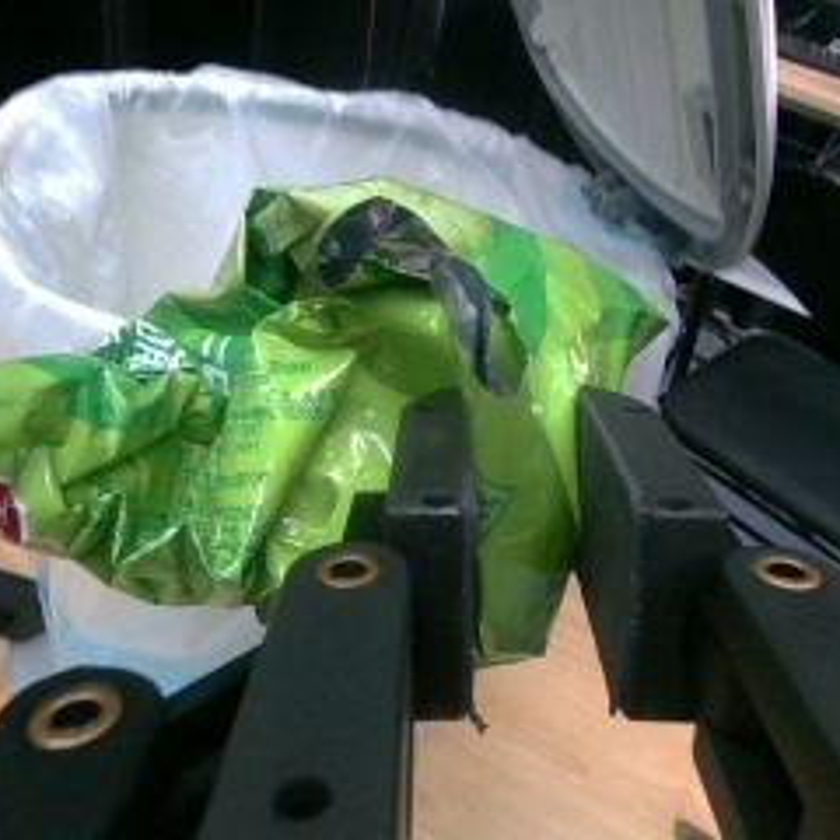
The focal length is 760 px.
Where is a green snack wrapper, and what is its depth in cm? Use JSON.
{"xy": [166, 456], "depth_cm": 10.5}
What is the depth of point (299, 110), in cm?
31.3
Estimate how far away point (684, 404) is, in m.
0.958
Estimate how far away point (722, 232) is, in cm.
20.1
